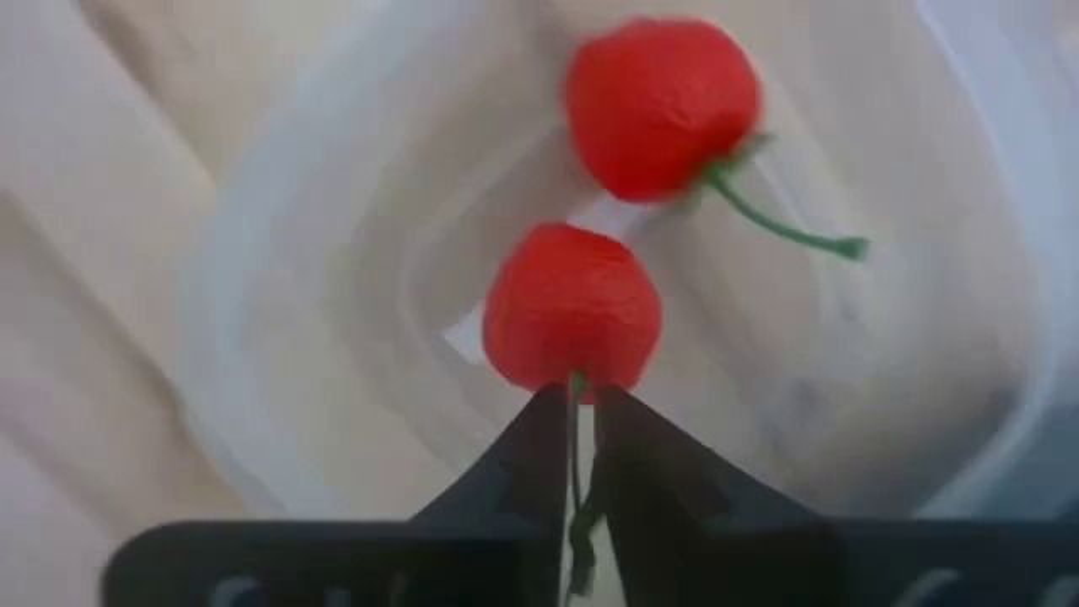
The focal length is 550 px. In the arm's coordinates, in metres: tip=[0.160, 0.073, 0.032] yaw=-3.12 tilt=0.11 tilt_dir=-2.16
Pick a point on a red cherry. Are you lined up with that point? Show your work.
Red cherry: pixel (570, 312)
Going straight down, the gripper lands at: (563, 330)
Error right in the picture ≈ -0.004 m
Error up in the picture ≈ 0.018 m
Picture right, in the arm's axes = (cos(yaw), sin(yaw)) = (cos(-3.12), sin(-3.12)) = (-1.000, -0.022)
Picture up, in the arm's axes = (-sin(yaw), cos(yaw)) = (0.022, -1.000)
Move = error right × picture right + error up × picture up = -0.004 × (-1.000, -0.022) + 0.018 × (0.022, -1.000) = (0.004, -0.018) m
Goal = tip + move = (0.160, 0.073) + (0.004, -0.018) = (0.164, 0.055) m
Length of the move = √(0.004² + (-0.018)²) = 0.018 m
Lined up (within 0.02 m)? 0.018 < 0.02, so yes
